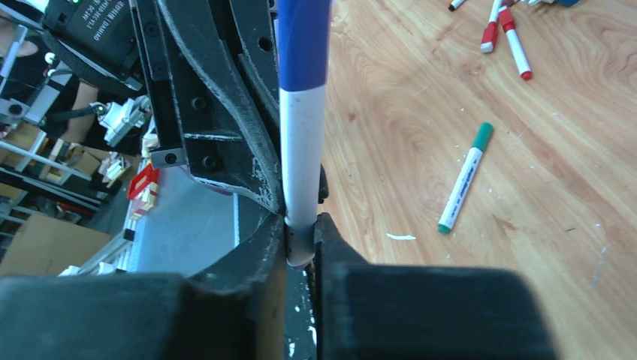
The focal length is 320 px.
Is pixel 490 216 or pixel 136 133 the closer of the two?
pixel 490 216

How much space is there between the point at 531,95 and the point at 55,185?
16.124 ft

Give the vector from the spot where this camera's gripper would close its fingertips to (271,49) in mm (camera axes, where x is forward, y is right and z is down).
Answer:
(1, -15, -78)

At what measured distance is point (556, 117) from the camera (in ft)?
0.973

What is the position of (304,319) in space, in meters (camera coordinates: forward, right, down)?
(0.377, -0.013, 0.166)

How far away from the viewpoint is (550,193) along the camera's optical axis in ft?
0.896

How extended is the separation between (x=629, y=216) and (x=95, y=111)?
1.607 meters

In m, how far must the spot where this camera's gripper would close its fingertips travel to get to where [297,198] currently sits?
0.038

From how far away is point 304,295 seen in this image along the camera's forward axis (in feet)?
1.289

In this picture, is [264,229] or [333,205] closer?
[264,229]

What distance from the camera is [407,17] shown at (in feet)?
1.639

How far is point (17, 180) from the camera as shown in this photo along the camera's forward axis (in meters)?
3.704

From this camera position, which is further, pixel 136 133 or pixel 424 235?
pixel 136 133

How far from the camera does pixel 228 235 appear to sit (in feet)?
1.794

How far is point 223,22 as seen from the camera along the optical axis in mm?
156

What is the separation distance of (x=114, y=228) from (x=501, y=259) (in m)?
3.895

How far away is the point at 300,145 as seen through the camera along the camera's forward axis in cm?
9.9

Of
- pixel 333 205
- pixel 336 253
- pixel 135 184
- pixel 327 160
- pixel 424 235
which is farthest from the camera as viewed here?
pixel 135 184

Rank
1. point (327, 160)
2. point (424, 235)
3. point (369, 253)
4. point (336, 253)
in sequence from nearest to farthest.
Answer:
point (336, 253) < point (424, 235) < point (369, 253) < point (327, 160)

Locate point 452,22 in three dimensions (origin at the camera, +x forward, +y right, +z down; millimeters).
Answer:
(435, 187, -213)

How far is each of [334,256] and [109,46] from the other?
0.207 m

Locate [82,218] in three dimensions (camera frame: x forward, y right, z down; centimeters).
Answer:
(414.4, -302.6, 52.6)

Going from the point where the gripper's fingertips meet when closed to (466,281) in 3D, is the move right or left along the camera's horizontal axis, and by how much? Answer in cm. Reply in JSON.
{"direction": "right", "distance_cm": 2.1}

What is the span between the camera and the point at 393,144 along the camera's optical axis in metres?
0.408

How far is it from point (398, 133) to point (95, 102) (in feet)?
4.650

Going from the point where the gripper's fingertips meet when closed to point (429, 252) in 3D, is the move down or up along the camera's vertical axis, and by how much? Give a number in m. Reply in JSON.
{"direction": "down", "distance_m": 0.056}

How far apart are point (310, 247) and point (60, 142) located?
463.1 cm
